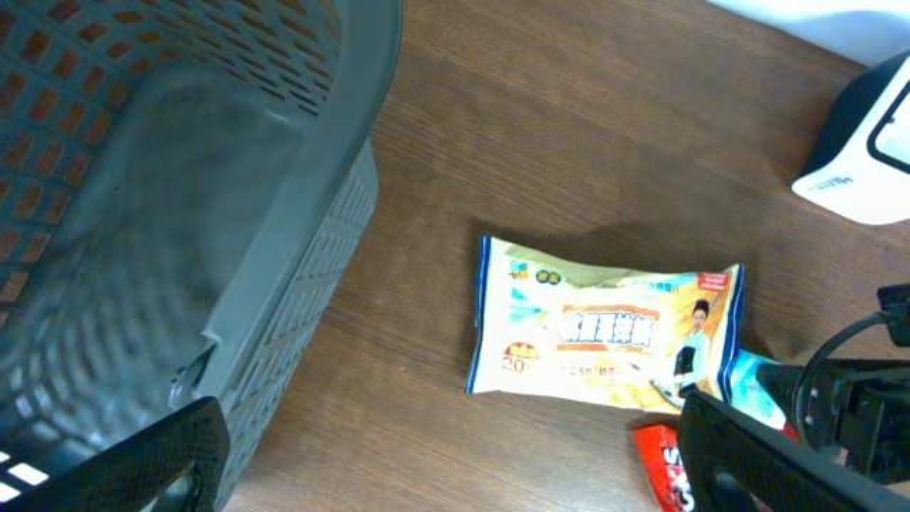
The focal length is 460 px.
**Straight-line distance, gripper fingertips to the grey basket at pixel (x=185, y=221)? I need it in m.**
0.391

**Quick sanity check: is the yellow snack packet closer than 0.78 m to the end effector tips?**
yes

